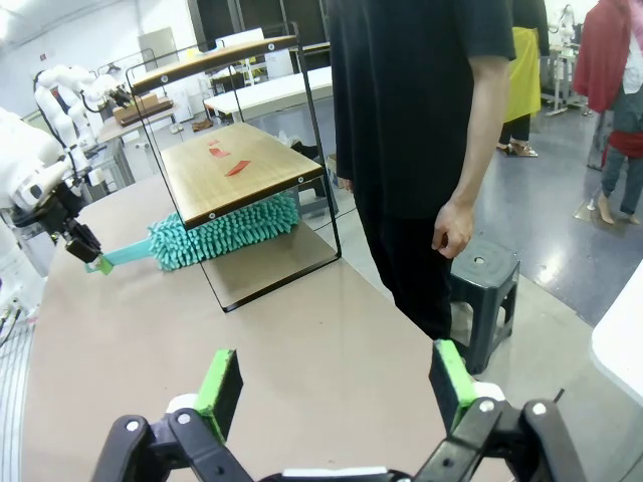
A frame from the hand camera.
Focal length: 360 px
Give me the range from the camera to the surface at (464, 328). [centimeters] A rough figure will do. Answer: 119 centimeters
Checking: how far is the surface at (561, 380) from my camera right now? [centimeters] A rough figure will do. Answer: 106 centimeters
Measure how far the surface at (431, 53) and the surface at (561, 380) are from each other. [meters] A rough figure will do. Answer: 1.20 meters
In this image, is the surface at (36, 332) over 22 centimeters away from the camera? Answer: yes
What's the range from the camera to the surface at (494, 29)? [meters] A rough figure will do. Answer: 0.43 meters
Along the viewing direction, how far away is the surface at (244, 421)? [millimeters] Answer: 374 millimeters
